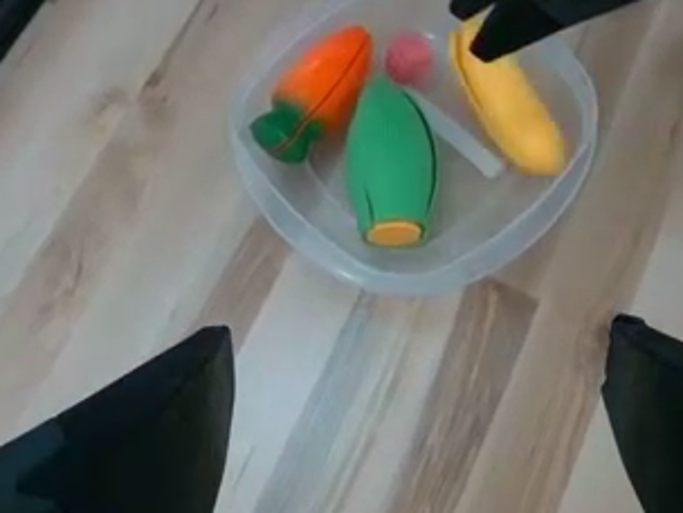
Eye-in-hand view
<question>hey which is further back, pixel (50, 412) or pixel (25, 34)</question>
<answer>pixel (25, 34)</answer>
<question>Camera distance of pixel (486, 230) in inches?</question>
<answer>roughly 15.4 inches</answer>
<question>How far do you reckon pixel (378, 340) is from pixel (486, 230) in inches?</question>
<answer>roughly 3.3 inches</answer>
